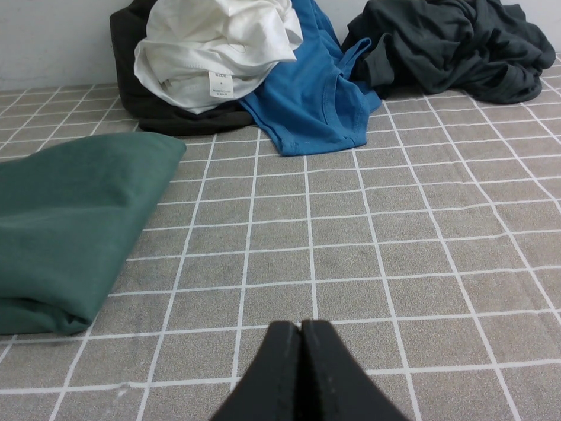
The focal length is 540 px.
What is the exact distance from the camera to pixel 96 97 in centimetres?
70.4

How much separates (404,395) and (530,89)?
44.5cm

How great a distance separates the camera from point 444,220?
1.370 feet

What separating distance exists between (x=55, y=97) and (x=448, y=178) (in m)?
0.525

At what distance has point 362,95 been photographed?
582 millimetres

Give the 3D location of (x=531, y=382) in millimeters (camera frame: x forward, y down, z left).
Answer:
(286, 92, -134)

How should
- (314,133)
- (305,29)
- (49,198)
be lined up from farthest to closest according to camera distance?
(305,29)
(314,133)
(49,198)

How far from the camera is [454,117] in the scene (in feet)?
1.892

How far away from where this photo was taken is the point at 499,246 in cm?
38.7

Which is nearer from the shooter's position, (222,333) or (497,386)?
(497,386)

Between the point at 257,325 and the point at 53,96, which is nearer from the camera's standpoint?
the point at 257,325

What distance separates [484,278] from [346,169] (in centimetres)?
18.2

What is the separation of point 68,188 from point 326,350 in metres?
0.383

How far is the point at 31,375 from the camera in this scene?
0.320 metres

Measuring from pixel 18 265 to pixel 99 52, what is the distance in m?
0.504

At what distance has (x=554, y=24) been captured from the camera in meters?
0.725

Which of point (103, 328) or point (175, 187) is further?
point (175, 187)

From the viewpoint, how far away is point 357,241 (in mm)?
405

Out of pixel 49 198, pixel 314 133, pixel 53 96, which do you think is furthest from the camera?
pixel 53 96

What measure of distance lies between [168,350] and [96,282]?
6.4cm

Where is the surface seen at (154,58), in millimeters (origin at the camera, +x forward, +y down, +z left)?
(592, -166, 138)

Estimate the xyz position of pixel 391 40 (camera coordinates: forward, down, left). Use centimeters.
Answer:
(60.5, -19.0, -12.4)

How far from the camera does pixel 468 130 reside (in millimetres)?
549
